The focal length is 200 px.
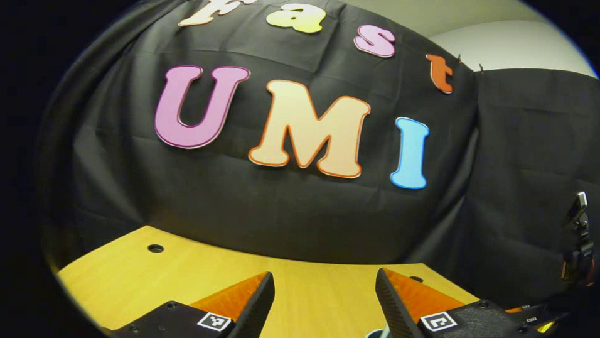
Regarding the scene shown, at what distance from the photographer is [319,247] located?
1.987ft

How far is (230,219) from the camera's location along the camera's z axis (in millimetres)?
572

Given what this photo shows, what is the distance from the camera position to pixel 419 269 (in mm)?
562

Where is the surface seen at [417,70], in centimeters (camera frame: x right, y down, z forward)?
(46.4, -48.6, 64.1)

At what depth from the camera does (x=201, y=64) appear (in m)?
0.535

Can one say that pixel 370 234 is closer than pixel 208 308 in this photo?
No

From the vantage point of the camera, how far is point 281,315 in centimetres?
31.0

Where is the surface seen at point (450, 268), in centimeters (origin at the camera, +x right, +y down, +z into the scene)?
(70.9, 53.3, 64.4)

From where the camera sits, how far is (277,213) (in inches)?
23.12

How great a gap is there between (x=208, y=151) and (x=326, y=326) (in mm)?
591

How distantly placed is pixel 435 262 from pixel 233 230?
853mm

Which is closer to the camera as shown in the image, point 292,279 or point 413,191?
point 292,279

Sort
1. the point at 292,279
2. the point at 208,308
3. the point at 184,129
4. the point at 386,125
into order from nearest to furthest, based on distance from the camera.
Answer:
the point at 208,308
the point at 292,279
the point at 184,129
the point at 386,125

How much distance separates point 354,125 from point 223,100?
41.8 cm

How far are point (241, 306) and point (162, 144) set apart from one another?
636mm

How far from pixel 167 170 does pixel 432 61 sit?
1162mm

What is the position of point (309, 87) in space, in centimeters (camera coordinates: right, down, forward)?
(2.1, -29.3, 59.0)

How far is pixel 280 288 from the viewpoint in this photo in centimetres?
41.9

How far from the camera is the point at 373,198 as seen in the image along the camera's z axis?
0.619 metres

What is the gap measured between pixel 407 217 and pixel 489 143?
21.96 inches

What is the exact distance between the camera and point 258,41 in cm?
56.1

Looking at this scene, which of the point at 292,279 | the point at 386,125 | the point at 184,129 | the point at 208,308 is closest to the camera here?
the point at 208,308
